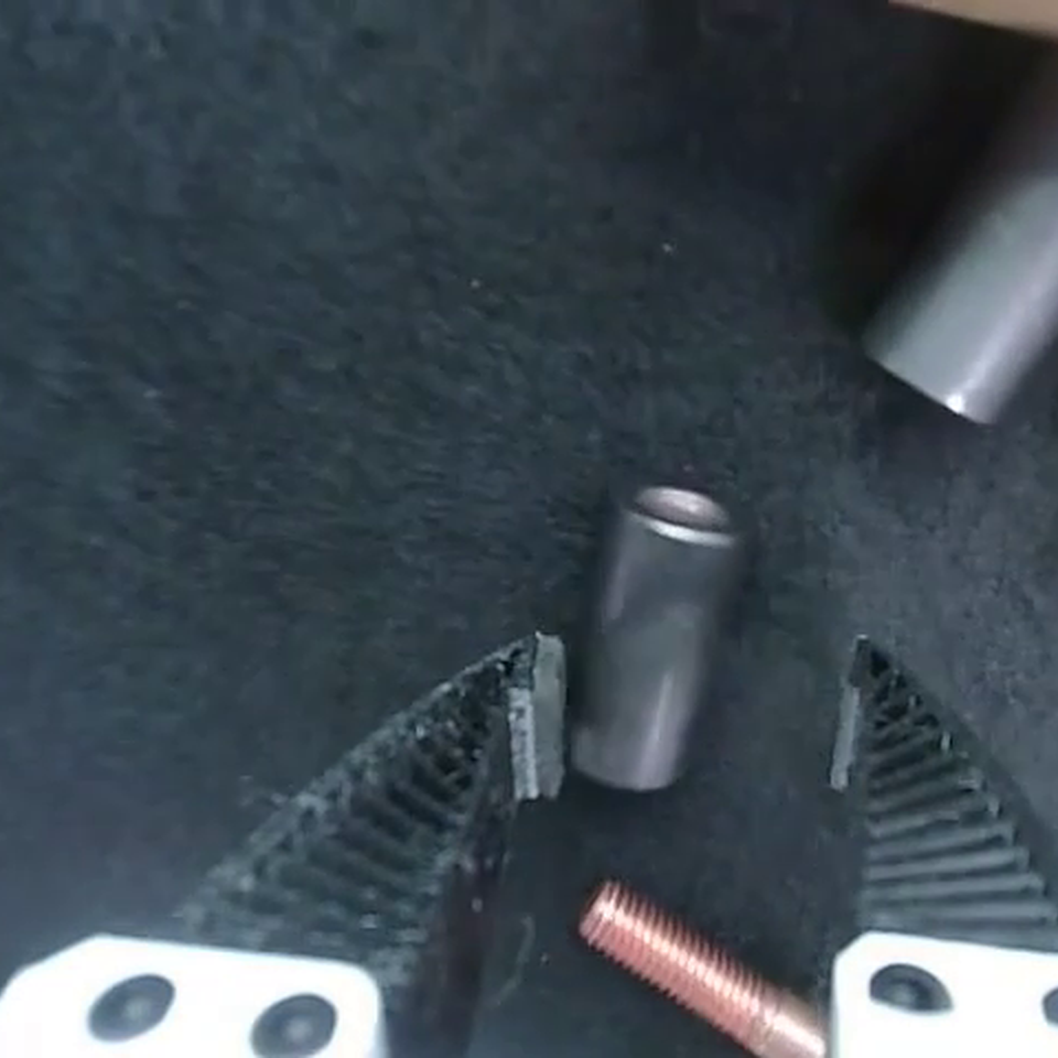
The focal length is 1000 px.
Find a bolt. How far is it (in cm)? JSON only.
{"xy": [622, 926], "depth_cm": 16.1}
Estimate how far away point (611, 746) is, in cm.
14.1
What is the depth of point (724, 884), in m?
0.162
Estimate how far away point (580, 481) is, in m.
0.147
